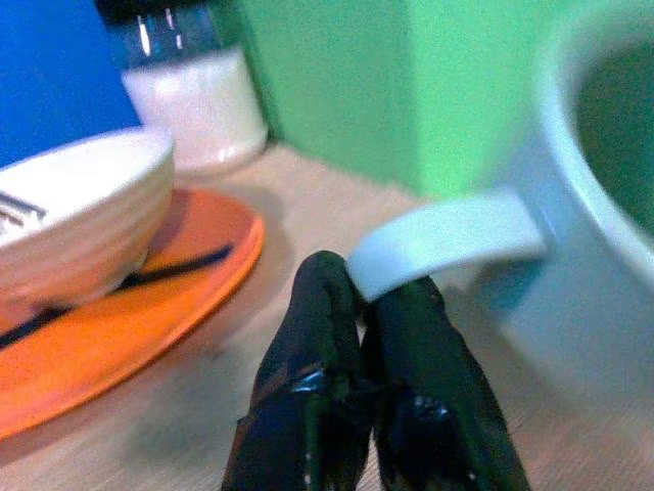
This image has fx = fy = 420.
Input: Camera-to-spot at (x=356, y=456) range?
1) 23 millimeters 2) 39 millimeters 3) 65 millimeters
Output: 3) 65 millimeters
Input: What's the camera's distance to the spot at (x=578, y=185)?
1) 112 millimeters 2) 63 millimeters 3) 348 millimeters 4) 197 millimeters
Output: 2) 63 millimeters
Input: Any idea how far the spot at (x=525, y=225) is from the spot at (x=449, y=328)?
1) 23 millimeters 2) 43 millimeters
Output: 1) 23 millimeters
